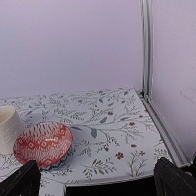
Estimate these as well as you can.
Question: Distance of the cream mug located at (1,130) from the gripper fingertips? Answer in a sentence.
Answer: Right now, the cream mug located at (1,130) is 24.7 centimeters from the gripper tips.

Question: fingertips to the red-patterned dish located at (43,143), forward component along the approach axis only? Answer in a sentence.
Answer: Moving straight along its axis, the tool tip reaches the level of the red-patterned dish located at (43,143) after 14.6 centimeters.

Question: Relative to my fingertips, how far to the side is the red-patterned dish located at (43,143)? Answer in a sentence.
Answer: The TCP must translate sideways to align with the red-patterned dish located at (43,143), by 11.3 centimeters to the left.

